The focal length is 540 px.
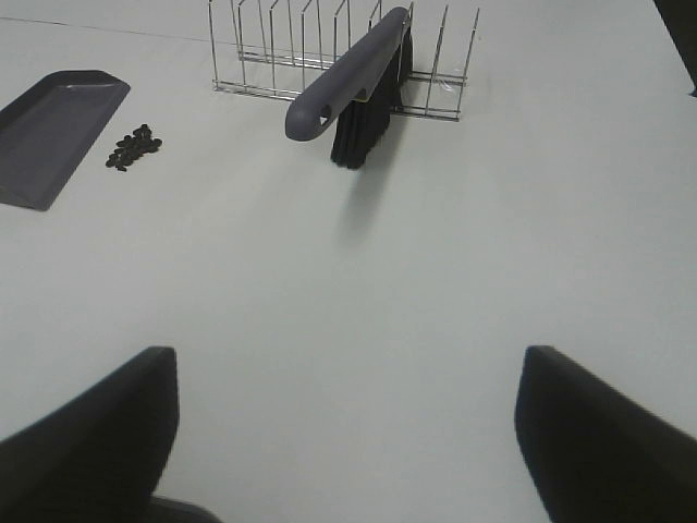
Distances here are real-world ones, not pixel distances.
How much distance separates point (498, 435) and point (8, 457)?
1.155 ft

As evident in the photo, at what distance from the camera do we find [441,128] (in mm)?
623

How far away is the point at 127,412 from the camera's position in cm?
9.2

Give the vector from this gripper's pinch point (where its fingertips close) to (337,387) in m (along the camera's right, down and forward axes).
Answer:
(-0.009, 0.074, 0.276)

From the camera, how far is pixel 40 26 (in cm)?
76.0

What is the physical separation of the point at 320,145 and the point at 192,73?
0.218 meters

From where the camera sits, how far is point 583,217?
1.723 ft

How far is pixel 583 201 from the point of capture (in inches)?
21.29

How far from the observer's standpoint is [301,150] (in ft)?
1.925

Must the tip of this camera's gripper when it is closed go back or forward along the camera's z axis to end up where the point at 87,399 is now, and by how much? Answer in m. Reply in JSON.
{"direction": "back", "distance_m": 0.031}

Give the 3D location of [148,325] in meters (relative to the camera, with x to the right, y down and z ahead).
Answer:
(-0.157, 0.065, 0.429)

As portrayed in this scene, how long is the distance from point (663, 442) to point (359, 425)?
0.317 metres

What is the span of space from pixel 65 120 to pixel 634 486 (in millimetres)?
661

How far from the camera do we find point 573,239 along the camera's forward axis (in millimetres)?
504

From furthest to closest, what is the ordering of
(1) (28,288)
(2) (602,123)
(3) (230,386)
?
(2) (602,123)
(1) (28,288)
(3) (230,386)

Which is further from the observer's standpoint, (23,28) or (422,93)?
(23,28)

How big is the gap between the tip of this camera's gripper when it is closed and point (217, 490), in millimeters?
272

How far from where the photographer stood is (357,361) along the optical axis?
0.411 metres

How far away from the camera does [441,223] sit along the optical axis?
51.5cm

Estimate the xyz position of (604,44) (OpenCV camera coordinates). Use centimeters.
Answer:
(35.5, -27.5, 76.3)

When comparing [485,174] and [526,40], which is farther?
[526,40]

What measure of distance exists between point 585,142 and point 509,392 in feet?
1.110

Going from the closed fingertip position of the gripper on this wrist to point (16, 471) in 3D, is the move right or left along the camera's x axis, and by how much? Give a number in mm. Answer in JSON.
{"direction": "left", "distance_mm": 42}

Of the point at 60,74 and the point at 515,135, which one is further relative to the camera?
the point at 60,74

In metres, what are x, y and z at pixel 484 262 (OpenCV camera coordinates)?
(0.120, 0.017, 0.483)

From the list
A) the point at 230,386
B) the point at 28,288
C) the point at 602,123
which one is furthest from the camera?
the point at 602,123

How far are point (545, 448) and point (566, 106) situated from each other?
628 millimetres
